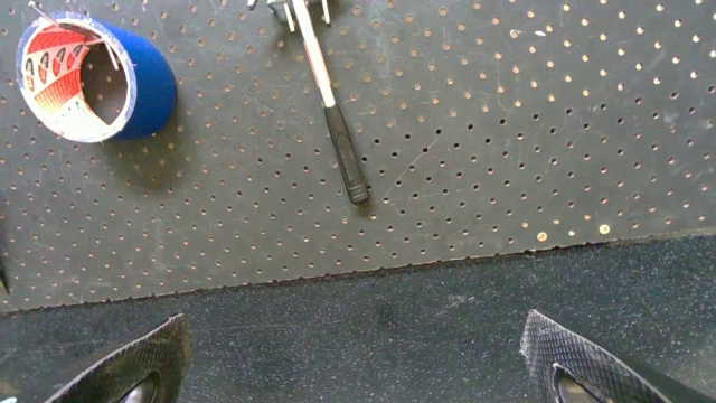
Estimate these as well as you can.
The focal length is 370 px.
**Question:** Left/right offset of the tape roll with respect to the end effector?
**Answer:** left: 227 millimeters

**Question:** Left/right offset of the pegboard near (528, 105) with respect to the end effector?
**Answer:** right: 129 millimeters

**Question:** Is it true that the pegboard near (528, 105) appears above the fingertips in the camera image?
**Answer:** yes

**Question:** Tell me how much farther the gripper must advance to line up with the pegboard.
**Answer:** 215 millimeters

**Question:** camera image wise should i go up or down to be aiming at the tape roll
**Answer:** up

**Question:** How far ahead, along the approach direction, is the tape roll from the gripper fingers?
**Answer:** 212 millimeters

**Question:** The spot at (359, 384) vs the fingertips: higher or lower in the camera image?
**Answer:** lower

